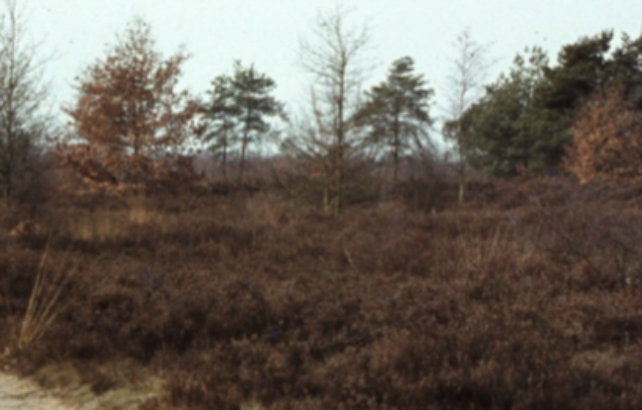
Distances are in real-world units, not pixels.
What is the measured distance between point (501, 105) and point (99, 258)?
132ft

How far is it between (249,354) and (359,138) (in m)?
20.3

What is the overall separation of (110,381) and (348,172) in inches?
778

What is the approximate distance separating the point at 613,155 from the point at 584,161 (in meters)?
1.12

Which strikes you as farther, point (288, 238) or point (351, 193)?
point (351, 193)

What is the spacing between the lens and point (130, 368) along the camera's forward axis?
368 inches

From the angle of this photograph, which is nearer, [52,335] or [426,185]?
[52,335]

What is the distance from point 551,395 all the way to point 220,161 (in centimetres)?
5670

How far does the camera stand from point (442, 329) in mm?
8614

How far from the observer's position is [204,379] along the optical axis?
822 cm

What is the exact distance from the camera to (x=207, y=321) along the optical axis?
10.1 meters

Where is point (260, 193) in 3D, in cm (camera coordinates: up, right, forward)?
(39, -199, 3469)

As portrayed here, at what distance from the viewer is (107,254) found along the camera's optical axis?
16.4 metres

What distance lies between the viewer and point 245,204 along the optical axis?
3163 cm

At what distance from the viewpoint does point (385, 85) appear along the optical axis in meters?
53.6

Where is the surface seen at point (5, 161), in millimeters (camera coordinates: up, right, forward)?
(1171, -8517, 28458)

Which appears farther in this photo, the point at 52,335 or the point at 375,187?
the point at 375,187

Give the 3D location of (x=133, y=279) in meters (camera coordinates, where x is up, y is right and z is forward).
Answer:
(-0.91, -2.30, 12.99)

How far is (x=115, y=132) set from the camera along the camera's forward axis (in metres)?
31.7

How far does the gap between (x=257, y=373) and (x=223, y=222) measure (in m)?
14.3

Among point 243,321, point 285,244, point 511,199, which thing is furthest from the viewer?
point 511,199

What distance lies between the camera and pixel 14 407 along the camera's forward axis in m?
8.74

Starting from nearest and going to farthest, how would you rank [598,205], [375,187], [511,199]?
[598,205] → [375,187] → [511,199]
